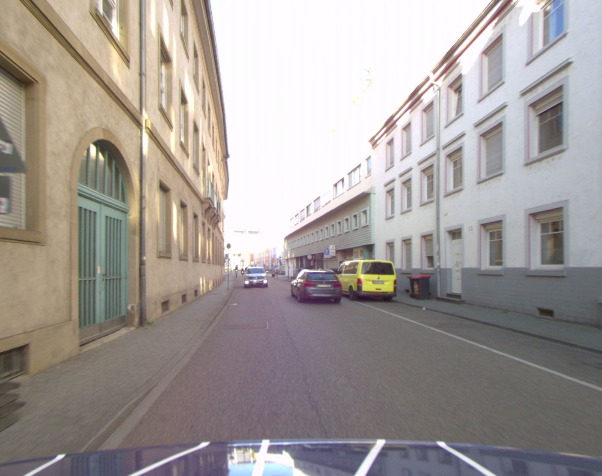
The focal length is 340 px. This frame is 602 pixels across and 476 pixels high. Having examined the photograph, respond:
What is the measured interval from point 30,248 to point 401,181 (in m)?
17.9

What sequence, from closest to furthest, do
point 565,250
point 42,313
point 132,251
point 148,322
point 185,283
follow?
point 42,313 → point 132,251 → point 148,322 → point 565,250 → point 185,283

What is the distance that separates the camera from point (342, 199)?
29859 mm

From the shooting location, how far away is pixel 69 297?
5.00 meters

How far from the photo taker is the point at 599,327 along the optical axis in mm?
8260

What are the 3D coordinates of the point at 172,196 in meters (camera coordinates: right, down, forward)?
(-4.30, -1.36, 11.02)

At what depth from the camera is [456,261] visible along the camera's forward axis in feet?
47.4

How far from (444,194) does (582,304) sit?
7280 mm

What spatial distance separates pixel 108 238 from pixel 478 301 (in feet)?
39.3

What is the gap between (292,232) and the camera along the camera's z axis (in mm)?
49289

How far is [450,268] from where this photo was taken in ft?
48.3

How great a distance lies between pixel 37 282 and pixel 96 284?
202cm

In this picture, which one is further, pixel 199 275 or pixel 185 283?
pixel 199 275

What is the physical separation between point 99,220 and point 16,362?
10.7 feet

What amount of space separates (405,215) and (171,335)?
47.3 ft

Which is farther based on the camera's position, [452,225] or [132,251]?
[452,225]

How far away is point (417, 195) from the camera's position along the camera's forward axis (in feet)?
57.9

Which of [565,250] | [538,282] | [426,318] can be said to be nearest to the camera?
[565,250]

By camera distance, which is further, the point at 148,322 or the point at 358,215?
the point at 358,215

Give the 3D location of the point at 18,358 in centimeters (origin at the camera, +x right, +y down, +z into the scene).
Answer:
(-360, 152, 386)

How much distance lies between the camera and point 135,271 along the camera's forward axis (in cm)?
770

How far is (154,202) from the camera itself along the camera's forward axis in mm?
9092

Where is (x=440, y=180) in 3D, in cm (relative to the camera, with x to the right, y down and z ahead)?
(580, -235, 1550)
